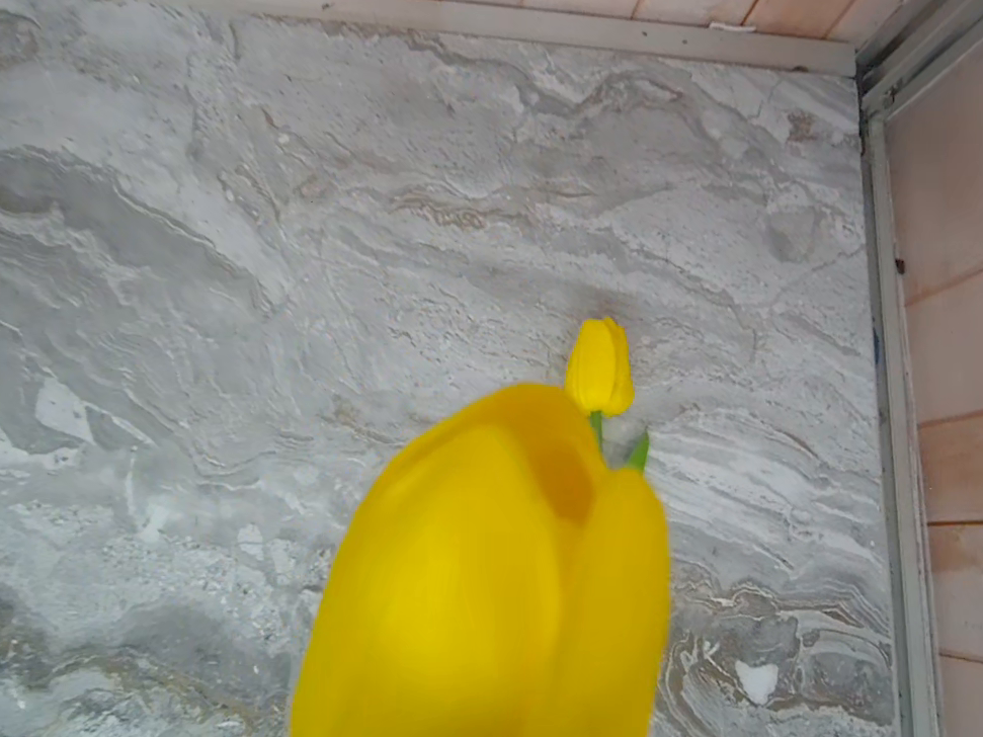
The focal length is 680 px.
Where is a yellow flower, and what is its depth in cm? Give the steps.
Position in the image: (597, 362)
Opposite edges: (599, 320), (599, 410)
Apparent size = 410 - 320 = 90 px
Real size ≈ 4.2 cm
Distance = focal length · real size / apparent size = 680 · 4.2 / 90 = 31.7 cm
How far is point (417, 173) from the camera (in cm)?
37.1
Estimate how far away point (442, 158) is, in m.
0.37
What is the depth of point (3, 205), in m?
0.35
